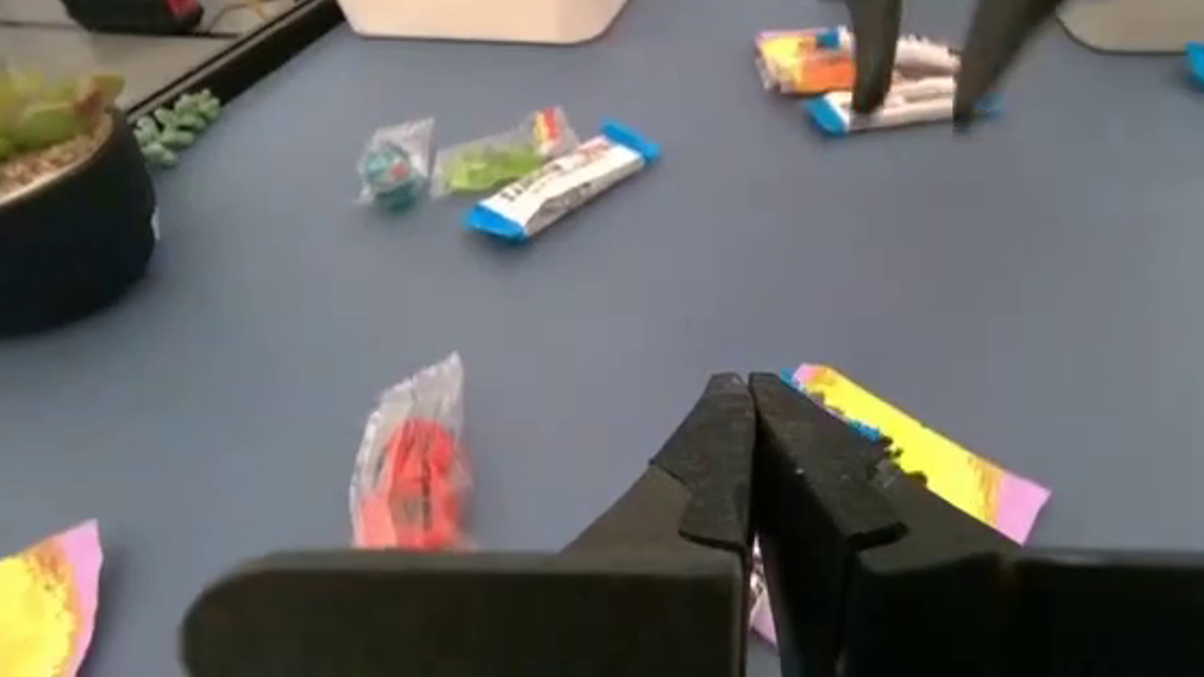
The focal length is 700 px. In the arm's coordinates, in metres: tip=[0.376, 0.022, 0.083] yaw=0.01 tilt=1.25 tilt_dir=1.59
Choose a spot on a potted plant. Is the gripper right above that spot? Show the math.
Potted plant: pixel (72, 200)
Going straight down, the gripper lands at: (737, 661)
Gap right in the image ≈ -0.219 m
Gap up in the image ≈ 0.129 m
Image right, in the arm's axes = (cos(yaw), sin(yaw)) = (cos(0.01), sin(0.01)) = (1.000, 0.010)
Image up, in the arm's axes = (-sin(yaw), cos(yaw)) = (-0.010, 1.000)
Move = gap right × image right + gap up × image up = -0.219 × (1.000, 0.010) + 0.129 × (-0.010, 1.000) = (-0.220, 0.127) m
Goal = tip + move = (0.376, 0.022) + (-0.220, 0.127) = (0.156, 0.149) m
Distance to move = √((-0.220)² + 0.127²) = 0.254 m
Lined up (within 0.02 m)? 0.254 ≥ 0.02, so no
